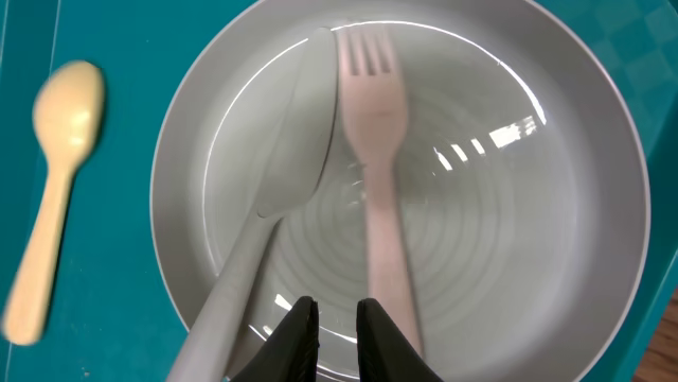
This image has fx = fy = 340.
### The point at x=455, y=275 or the point at x=93, y=40, which one's closer?
The point at x=455, y=275 sits closer.

### Which is at a greater distance from the camera, the point at x=122, y=252 or the point at x=457, y=201?
The point at x=122, y=252, by depth.

### Let me know the depth of the point at x=482, y=163.
About 14cm from the camera.

### How far off is the point at x=207, y=239 from whoever took this picture?
I'd estimate 16cm.

